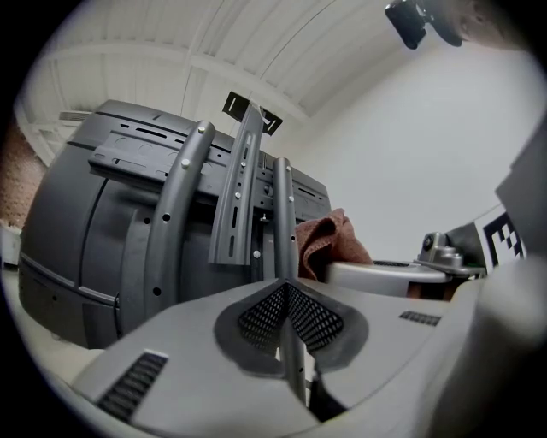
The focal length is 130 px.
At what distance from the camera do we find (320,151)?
1099mm

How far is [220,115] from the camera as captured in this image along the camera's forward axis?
1.243m

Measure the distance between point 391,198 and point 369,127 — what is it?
1.870 feet

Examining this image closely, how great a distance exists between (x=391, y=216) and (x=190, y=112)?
216.8 centimetres

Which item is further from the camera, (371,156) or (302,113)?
(302,113)

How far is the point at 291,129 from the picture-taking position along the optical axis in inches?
58.94

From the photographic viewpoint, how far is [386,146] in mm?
609

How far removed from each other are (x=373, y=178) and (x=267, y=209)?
770 mm

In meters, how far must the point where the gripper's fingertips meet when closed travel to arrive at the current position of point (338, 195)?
0.887

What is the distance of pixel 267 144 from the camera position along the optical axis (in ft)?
5.614

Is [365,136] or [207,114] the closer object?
[365,136]

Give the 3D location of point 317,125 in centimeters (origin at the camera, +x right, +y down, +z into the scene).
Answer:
(44.8, -102.2, 122.1)

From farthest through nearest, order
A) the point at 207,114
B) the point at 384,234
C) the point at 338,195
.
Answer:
1. the point at 207,114
2. the point at 338,195
3. the point at 384,234

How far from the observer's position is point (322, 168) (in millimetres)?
1038

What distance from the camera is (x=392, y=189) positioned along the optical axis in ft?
1.882

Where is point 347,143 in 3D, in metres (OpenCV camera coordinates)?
(0.559, -0.589, 0.869)

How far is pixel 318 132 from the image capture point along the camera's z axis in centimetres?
118.5

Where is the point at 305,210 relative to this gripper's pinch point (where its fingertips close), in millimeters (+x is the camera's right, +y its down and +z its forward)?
(74, -74, 257)

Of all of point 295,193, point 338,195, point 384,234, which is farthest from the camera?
point 338,195

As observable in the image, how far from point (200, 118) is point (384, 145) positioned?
1909 mm

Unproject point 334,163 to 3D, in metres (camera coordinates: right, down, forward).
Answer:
(0.461, -0.429, 0.943)

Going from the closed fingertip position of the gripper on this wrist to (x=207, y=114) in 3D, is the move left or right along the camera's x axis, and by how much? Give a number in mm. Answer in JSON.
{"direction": "left", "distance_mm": 854}

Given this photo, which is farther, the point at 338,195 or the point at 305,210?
the point at 338,195

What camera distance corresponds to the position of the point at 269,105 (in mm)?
1197

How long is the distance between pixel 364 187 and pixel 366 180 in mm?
54

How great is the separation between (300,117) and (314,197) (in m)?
1.459
